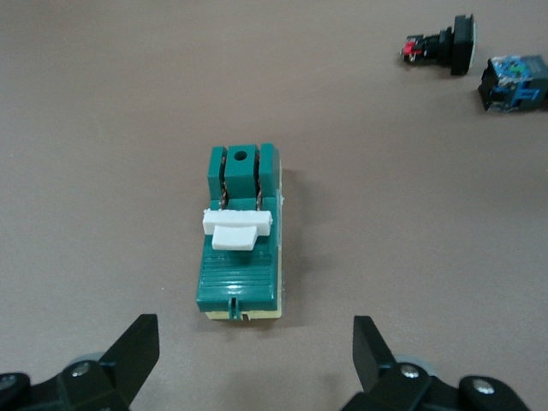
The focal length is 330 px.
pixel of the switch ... (240,235)
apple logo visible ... No
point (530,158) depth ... 247 millimeters
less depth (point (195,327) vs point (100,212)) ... Point (195,327)
